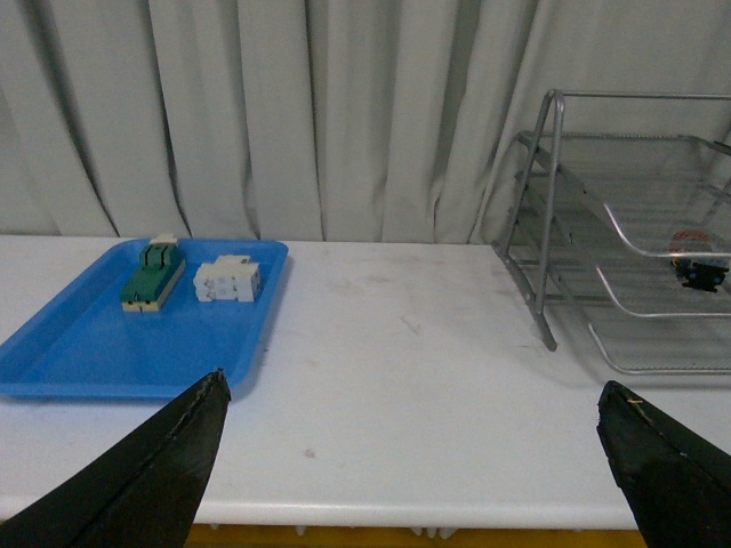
What distance separates the spot at 304,279 from the camera (cm)? No need to be exact. 65 cm
Is the spot at 278,62 out past 20 cm from the camera? (Y/N) Y
Say how far the spot at 278,62 is from the spot at 304,279. Measure in cm. No need to be exact. 29 cm
what is distance of the spot at 165,45 to the camera
Measure in cm. No need to be exact. 58 cm
Depth reading at the spot at 547,296 (cm)? No need to be exact. 61 cm
What's the 3D distance the spot at 165,45 to the spot at 704,520 (cm)? No need to be exact. 69 cm
What margin of depth does the spot at 321,260 have over the spot at 704,520 (cm)? No need to be exact. 63 cm
How far does the camera sit from the spot at 103,262 (cm)? No need to be exact. 63 cm
